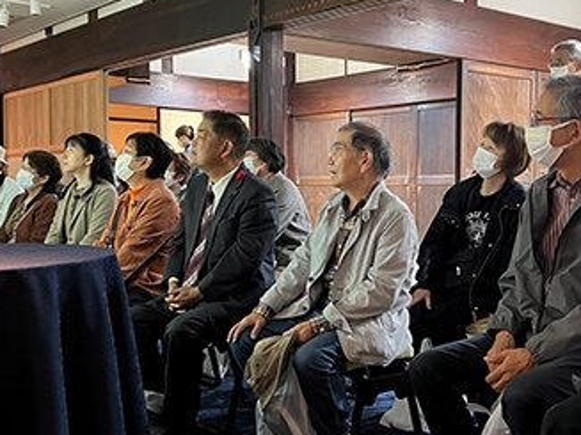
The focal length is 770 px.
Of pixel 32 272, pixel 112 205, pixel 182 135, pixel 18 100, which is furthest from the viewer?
pixel 18 100

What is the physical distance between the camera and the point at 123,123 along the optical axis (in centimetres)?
892

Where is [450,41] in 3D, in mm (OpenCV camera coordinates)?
(1263, -1389, 6014)

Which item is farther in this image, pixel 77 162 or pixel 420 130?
pixel 420 130

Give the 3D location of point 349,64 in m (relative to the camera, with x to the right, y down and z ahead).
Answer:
(0.61, -1.58, 7.98)

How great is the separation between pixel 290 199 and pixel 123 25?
3.34 m

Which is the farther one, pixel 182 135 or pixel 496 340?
pixel 182 135

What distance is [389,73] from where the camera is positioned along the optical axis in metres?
7.23

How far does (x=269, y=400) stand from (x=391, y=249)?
2.20ft

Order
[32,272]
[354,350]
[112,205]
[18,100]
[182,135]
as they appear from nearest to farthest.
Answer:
[32,272]
[354,350]
[112,205]
[182,135]
[18,100]

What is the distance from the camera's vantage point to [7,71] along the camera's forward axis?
856cm

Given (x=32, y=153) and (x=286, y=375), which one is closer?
(x=286, y=375)

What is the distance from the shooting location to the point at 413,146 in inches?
283

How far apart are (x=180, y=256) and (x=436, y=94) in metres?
3.86

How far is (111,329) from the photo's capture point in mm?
2137

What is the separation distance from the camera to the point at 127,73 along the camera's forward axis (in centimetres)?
806

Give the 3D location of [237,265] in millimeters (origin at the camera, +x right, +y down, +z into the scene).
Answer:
(-209, 191, 3105)

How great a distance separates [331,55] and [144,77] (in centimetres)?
235

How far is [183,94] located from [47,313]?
672 centimetres

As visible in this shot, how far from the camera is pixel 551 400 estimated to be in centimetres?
186

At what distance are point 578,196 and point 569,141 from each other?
0.16 m

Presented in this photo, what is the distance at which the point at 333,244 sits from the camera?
2868 millimetres

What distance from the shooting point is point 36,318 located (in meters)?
1.91
